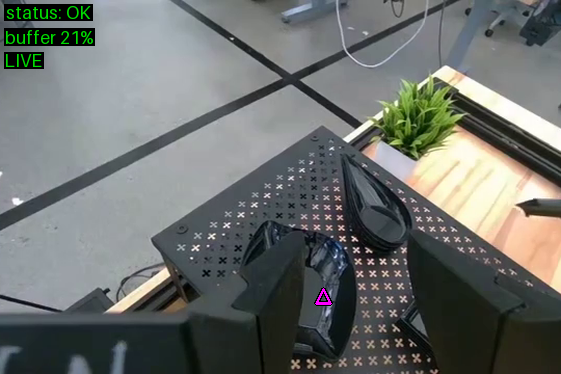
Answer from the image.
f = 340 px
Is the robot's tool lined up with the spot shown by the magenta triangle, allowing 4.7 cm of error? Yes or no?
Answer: no
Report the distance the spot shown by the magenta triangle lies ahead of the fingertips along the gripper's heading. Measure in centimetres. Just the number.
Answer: 11.2
